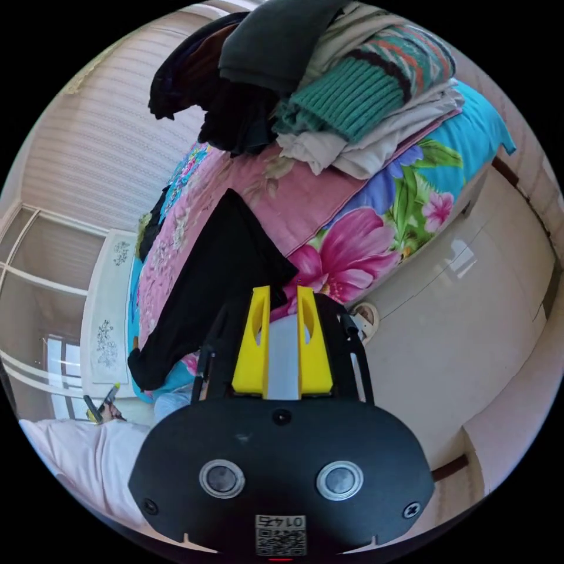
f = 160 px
[request] How far into the scene is the point at (312, 141), counting from the camera? Give it in meters.
[reply] The point at (312, 141) sits about 0.162 m away.
[request] please estimate depth for the point at (348, 293)
Give it in meters.
[reply] Its depth is about 0.247 m.
[request] How far away does the point at (279, 254) sit from the point where this was shot? Give it in meters.
[reply] Roughly 0.240 m from the viewpoint.
[request] Is the point at (319, 350) at a shallower depth than the point at (380, 224)? Yes or no?
[reply] Yes
[request] Find out if the point at (338, 235) is farther than 0.4 m from the camera
Yes or no?
[reply] No
[request] Next, the distance between the point at (348, 293) and the point at (279, 254). Give it in meters.
[reply] The distance is about 0.123 m.
[request] How far would I have to move to get from the point at (338, 235) to the point at (251, 272) in a straight line? Give it in meters.
[reply] It comes to 0.147 m.
